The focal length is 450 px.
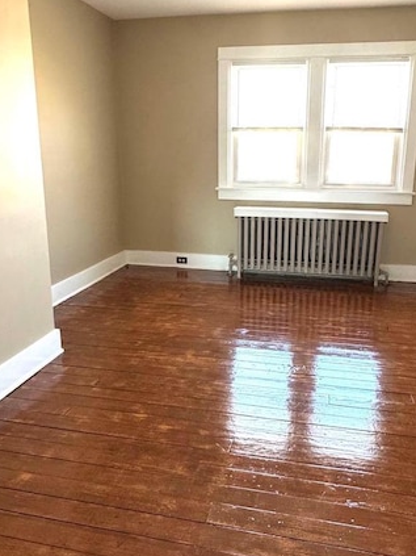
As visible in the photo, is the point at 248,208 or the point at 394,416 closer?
the point at 394,416

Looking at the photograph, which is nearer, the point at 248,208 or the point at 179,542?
the point at 179,542

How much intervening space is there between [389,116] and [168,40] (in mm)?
2340

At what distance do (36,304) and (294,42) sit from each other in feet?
11.0

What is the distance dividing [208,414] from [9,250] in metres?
1.38

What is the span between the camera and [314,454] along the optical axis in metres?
2.02

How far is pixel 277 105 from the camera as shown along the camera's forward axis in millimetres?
4444

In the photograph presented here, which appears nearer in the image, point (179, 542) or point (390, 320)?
point (179, 542)

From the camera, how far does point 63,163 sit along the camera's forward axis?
12.7ft

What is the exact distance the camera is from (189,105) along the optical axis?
15.1 ft

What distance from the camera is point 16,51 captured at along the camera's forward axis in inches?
94.8

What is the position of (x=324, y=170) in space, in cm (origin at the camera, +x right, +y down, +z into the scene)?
(121, -111, 445)

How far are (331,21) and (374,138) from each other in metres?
1.17

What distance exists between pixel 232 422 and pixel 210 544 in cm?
71

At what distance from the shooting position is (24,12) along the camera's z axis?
2440mm

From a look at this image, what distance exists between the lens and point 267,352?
2.99m

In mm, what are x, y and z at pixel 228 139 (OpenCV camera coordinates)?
(237, -1451, 4591)

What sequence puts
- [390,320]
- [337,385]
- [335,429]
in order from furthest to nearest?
[390,320]
[337,385]
[335,429]

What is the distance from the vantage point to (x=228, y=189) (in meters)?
4.71

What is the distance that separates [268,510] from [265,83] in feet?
13.0

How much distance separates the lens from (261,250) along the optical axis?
4.55 metres

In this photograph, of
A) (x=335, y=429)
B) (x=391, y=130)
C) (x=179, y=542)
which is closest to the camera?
(x=179, y=542)

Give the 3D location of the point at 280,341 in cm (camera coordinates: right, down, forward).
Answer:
(52, 43, 317)
